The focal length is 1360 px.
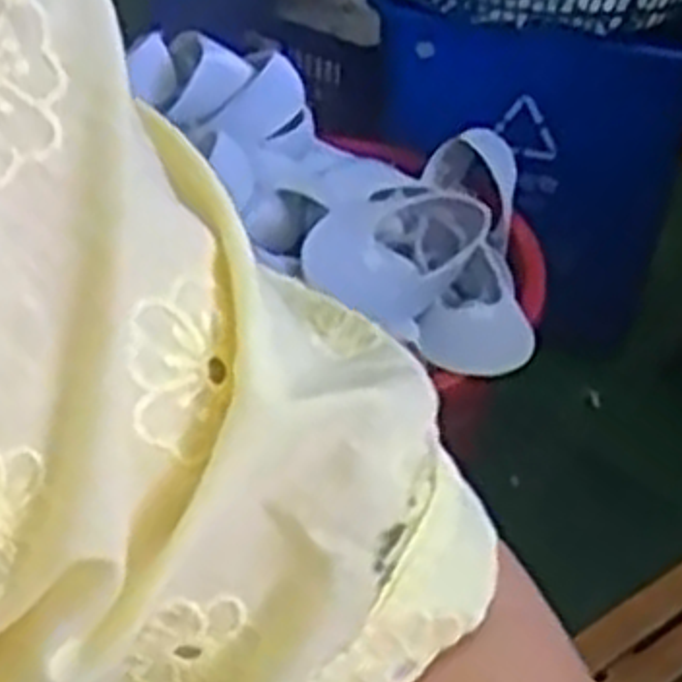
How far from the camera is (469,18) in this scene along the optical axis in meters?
1.40

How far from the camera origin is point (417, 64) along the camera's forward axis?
1.49m

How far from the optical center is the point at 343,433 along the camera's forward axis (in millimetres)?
235

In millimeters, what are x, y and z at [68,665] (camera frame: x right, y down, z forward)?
(-44, 52, 221)

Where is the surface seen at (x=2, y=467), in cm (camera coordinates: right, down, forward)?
(-5.2, 1.9, 21.0)

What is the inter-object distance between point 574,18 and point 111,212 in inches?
48.53

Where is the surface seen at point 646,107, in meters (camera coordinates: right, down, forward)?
(0.333, -0.255, 1.473)

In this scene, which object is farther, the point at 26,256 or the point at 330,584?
the point at 330,584

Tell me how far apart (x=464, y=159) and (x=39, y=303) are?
1.21 m

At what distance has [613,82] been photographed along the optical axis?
4.737 feet

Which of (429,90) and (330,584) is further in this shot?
(429,90)

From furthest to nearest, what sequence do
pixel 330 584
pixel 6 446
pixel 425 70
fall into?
pixel 425 70 > pixel 330 584 > pixel 6 446

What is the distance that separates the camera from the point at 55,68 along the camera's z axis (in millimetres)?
212

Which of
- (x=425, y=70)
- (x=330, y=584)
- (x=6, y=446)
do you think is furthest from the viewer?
(x=425, y=70)

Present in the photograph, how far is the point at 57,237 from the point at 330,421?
0.06 m

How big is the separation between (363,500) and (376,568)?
1.2 centimetres

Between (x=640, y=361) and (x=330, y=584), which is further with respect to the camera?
(x=640, y=361)

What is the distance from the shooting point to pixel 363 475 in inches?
9.30

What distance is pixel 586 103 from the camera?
146.2 centimetres

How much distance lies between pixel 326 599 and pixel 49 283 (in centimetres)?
7.3

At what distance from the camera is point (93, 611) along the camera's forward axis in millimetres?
218

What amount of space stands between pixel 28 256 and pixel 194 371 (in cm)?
3.6

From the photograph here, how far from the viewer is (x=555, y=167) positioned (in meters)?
1.53
